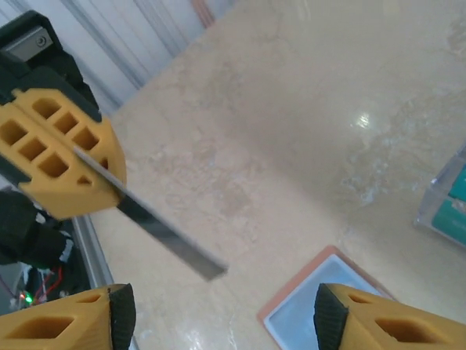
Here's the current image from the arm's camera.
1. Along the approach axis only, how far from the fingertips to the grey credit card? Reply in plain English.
The grey credit card is 6.0 centimeters ahead.
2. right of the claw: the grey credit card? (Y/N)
N
